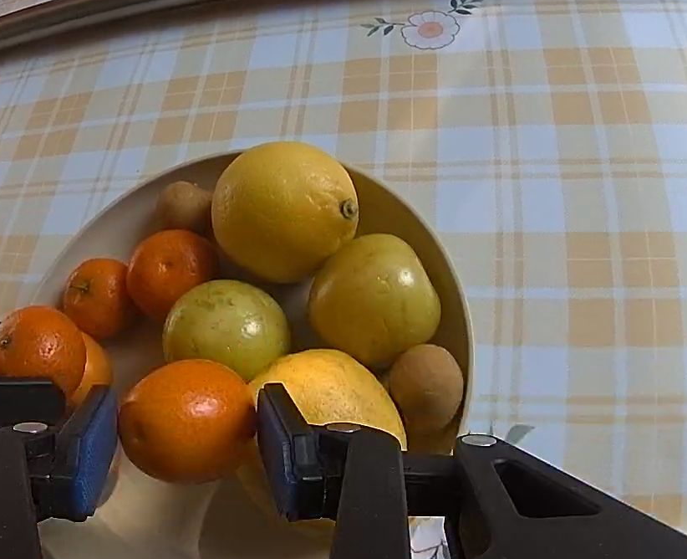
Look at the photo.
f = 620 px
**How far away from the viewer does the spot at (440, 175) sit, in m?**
~0.274 m.

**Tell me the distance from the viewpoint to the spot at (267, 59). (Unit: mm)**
~330 mm.

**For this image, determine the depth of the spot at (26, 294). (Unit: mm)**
~297 mm.

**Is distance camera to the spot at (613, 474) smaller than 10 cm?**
Nope.

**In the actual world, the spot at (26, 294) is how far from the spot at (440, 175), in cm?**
~21.7 cm.

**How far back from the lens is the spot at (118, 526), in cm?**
~22.7 cm.

